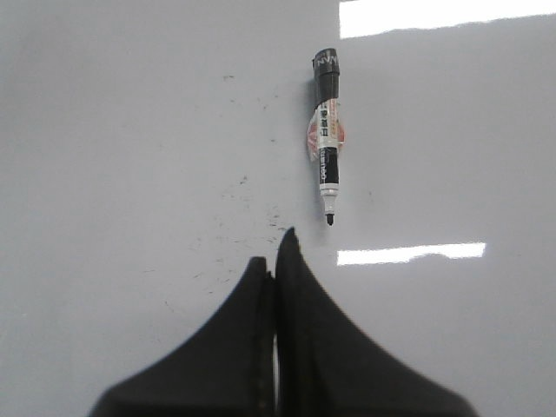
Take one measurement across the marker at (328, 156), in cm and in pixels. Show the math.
Physical size ≈ 13.8 cm
Edges: (325, 49), (331, 224)
Size in pixels = sqrt((331 - 325)^2 + (224 - 49)^2) = 175 px
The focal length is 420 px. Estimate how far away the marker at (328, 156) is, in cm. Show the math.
Distance from the camera = focal length * physical size / size in pixels = 420 * 13.8 / 175 = 33.1 cm
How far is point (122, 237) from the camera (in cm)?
35.0
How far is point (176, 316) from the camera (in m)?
0.33
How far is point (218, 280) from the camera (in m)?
0.34
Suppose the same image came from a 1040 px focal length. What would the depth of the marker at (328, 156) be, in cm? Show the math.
Distance from the camera = focal length * physical size / size in pixels = 1040 * 13.8 / 175 = 82.0 cm
